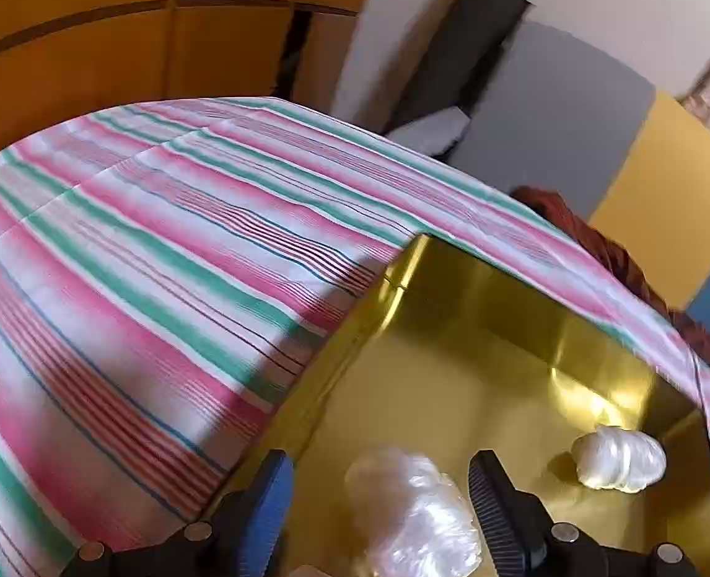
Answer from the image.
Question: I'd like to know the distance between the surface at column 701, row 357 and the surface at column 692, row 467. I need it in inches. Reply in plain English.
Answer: distance from the surface at column 701, row 357 to the surface at column 692, row 467 is roughly 12 in

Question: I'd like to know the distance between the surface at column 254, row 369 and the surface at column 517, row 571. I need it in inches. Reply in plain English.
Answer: distance from the surface at column 254, row 369 to the surface at column 517, row 571 is roughly 6 in

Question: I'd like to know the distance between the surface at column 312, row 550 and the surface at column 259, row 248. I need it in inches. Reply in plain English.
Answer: distance from the surface at column 312, row 550 to the surface at column 259, row 248 is roughly 8 in

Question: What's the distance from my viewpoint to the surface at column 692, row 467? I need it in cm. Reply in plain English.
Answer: Seen from the camera, the surface at column 692, row 467 lies at a depth of 17 cm.

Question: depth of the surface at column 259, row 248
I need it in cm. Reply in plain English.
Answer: From where the picture was taken, the surface at column 259, row 248 is about 27 cm away.

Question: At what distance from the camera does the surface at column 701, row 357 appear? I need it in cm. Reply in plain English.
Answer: Along the camera's viewing axis, the surface at column 701, row 357 is 37 cm out.

